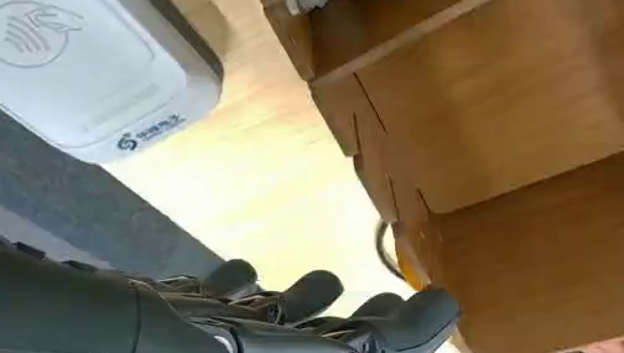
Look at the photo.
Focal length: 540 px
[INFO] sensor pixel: 76,55
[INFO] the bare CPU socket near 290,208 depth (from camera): not in this picture
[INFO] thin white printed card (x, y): not in this picture
